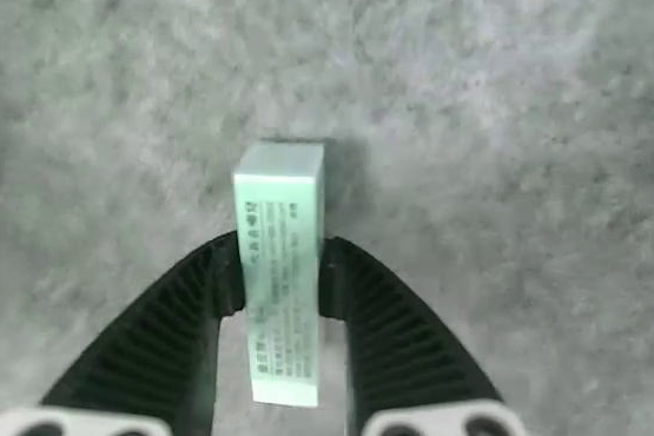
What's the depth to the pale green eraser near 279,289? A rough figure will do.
11 cm

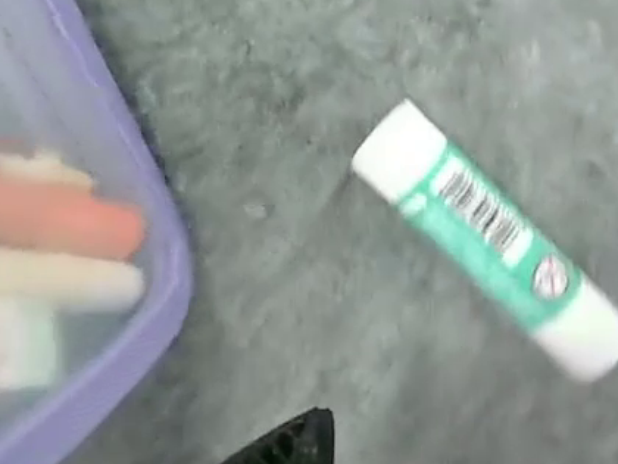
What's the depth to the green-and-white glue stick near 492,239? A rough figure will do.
16 cm

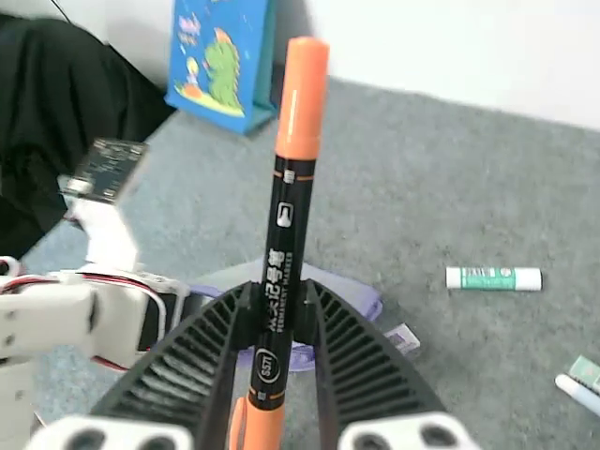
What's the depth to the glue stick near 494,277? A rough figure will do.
41 cm

